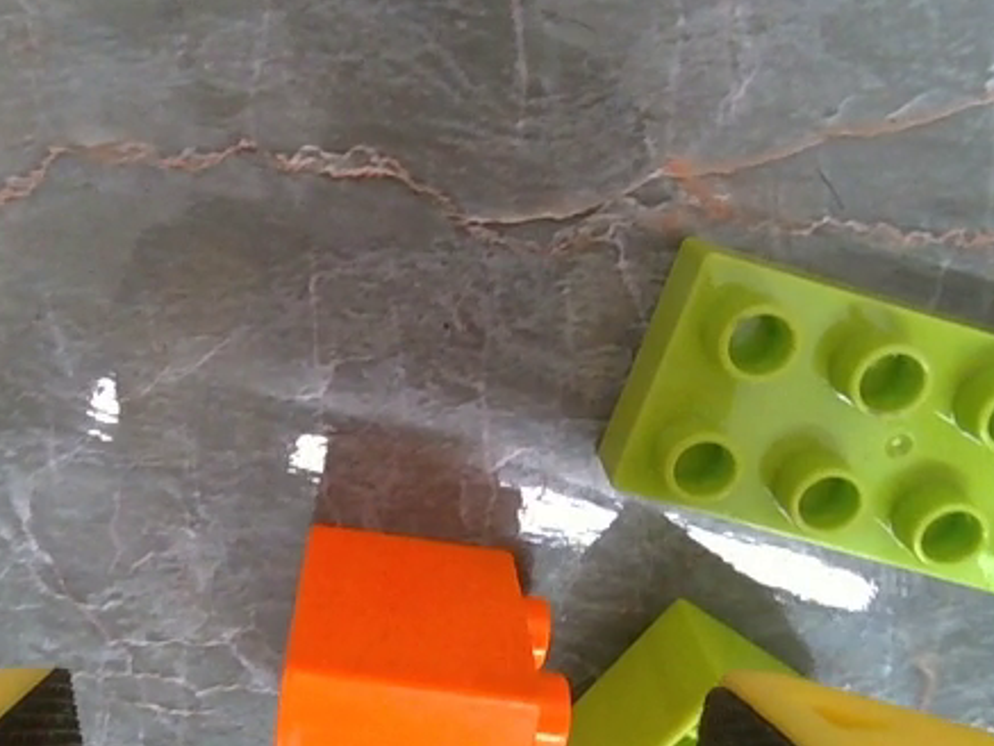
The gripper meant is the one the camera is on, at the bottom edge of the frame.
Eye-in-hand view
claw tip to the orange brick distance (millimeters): 7
